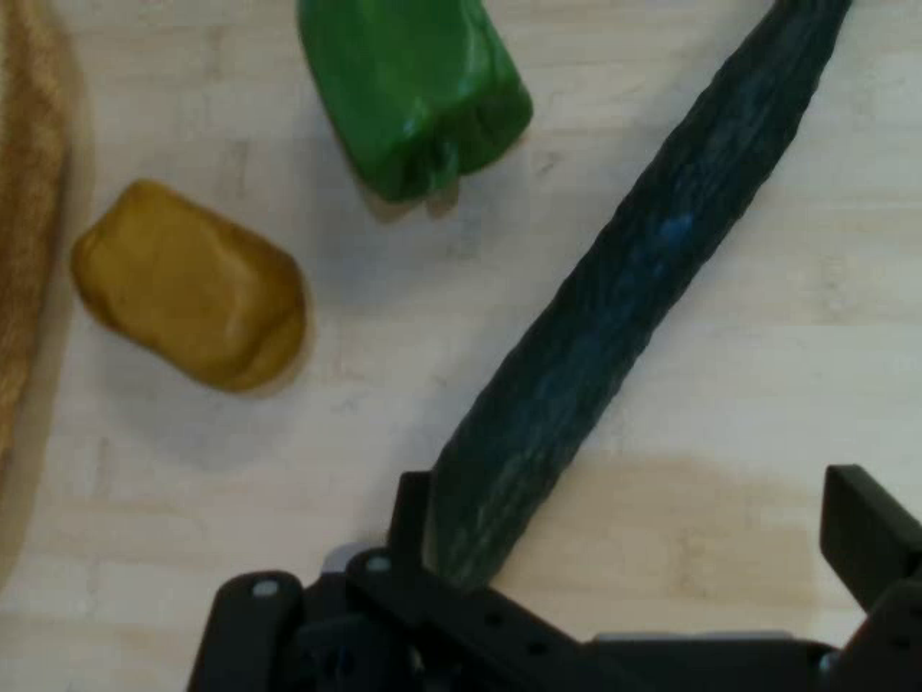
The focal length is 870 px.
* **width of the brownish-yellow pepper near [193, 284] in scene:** 55 millimeters
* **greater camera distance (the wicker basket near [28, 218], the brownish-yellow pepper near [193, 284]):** the wicker basket
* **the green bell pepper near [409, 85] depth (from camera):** 281 millimeters
